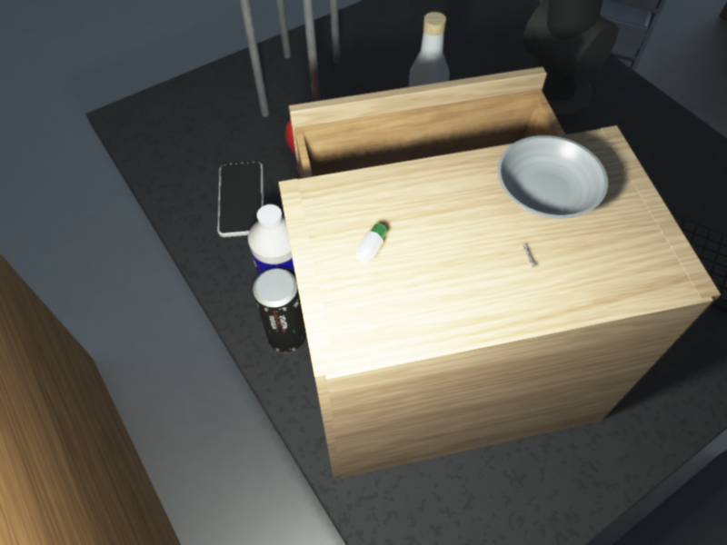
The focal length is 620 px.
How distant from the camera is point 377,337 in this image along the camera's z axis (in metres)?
0.51

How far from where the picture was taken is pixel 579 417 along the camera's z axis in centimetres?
74.9

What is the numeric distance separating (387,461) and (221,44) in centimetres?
200.3

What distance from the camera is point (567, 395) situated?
66.6cm

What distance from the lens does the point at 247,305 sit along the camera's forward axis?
87.8cm

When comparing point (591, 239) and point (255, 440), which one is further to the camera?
point (255, 440)

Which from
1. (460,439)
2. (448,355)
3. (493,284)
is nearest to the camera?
(448,355)

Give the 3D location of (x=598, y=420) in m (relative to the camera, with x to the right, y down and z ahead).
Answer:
(0.296, 0.186, 0.779)

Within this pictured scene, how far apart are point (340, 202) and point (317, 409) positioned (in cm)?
32.0

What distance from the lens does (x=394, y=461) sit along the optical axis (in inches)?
29.07

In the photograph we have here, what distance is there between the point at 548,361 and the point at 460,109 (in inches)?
12.59

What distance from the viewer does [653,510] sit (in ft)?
4.53

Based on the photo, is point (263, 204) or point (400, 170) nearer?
point (400, 170)

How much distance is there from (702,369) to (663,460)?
14.6 centimetres

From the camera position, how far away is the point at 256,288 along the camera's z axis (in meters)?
0.74

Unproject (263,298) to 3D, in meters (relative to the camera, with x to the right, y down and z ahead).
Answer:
(-0.118, 0.031, 0.729)

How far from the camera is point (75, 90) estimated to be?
7.180 ft

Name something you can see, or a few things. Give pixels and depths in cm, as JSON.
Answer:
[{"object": "can", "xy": [280, 310], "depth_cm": 73.6}, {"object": "plug", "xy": [371, 243], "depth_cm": 54.2}, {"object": "bowl", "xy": [552, 177], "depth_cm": 60.0}, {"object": "phone", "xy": [239, 198], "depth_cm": 97.4}]
